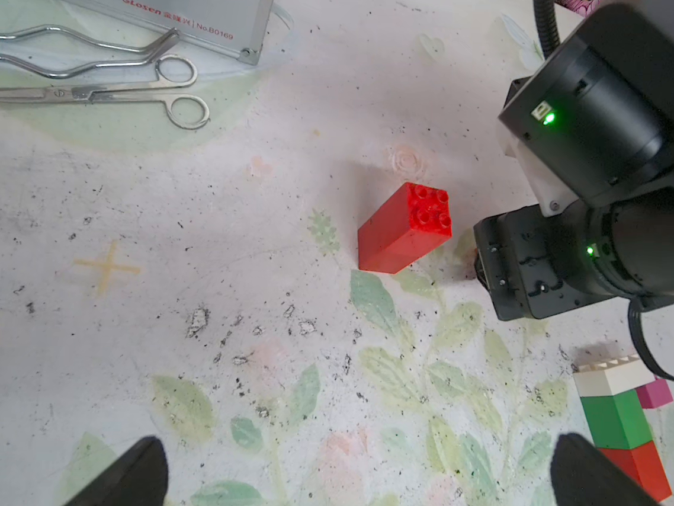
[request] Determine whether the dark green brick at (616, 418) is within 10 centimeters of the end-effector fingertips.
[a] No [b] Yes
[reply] [a]
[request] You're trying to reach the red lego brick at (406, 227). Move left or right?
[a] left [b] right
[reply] [b]
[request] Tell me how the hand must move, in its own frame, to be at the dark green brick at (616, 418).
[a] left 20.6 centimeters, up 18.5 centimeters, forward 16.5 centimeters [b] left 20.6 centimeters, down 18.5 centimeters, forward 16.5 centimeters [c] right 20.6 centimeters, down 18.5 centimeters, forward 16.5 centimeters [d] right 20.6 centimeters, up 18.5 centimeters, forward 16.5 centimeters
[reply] [c]
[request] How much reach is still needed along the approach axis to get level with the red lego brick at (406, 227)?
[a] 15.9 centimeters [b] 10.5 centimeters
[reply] [a]
